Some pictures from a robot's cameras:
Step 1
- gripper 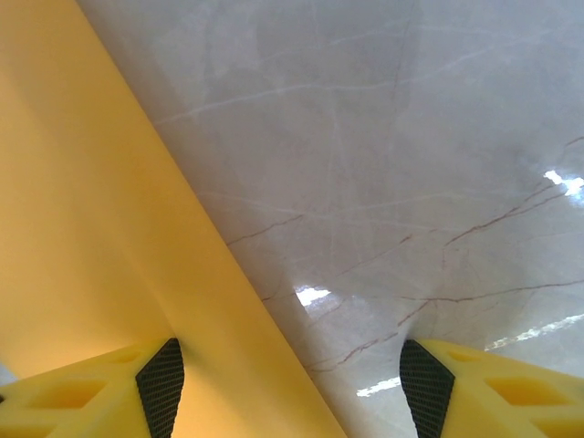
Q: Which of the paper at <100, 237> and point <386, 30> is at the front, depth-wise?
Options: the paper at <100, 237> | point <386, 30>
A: point <386, 30>
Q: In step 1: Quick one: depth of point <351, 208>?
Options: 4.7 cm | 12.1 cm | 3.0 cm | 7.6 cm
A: 7.6 cm
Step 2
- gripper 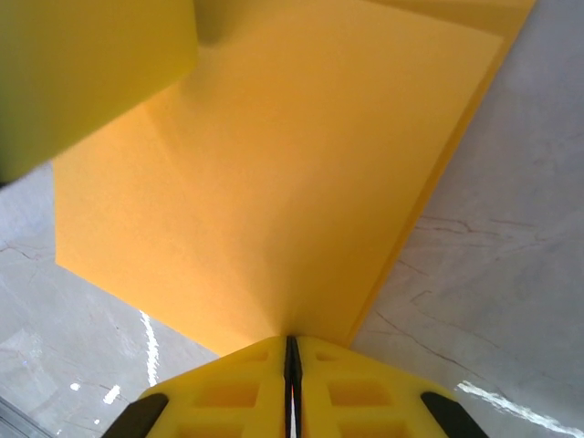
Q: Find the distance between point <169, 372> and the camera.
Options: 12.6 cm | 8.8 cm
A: 12.6 cm
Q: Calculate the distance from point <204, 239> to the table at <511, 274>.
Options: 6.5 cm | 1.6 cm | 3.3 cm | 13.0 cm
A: 6.5 cm
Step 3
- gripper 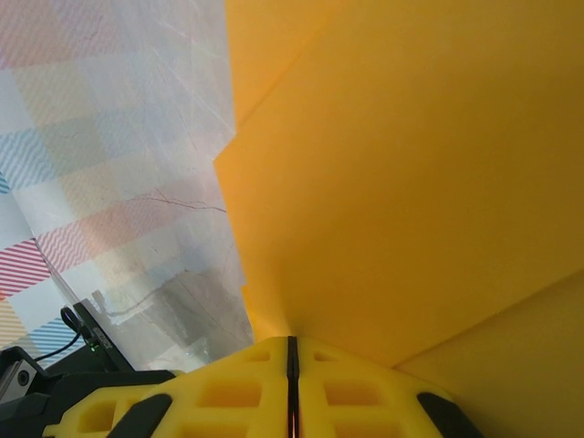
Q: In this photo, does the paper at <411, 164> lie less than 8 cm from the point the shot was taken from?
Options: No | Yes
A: Yes
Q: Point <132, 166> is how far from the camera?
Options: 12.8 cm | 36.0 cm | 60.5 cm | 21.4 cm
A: 12.8 cm
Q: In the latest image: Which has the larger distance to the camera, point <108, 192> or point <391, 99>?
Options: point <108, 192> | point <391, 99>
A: point <108, 192>
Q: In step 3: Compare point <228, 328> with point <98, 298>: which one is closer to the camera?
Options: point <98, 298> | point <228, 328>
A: point <228, 328>
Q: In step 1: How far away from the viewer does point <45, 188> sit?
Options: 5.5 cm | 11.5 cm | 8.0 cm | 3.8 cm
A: 8.0 cm
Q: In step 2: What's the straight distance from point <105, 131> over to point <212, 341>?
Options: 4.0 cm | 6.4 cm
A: 6.4 cm
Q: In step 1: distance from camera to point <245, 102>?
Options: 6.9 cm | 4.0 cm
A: 6.9 cm
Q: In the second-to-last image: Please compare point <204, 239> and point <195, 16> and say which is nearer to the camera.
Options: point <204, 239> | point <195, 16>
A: point <195, 16>
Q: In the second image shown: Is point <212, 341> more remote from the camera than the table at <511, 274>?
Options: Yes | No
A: Yes
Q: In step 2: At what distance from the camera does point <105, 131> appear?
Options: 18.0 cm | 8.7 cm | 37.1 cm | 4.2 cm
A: 8.7 cm
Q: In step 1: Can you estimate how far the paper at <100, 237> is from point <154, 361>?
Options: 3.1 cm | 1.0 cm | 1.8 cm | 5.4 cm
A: 3.1 cm
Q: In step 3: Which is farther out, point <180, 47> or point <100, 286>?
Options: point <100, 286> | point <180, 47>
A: point <100, 286>
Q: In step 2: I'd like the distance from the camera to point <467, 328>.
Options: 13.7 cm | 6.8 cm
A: 6.8 cm
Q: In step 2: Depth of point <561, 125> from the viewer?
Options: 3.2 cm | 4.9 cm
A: 4.9 cm
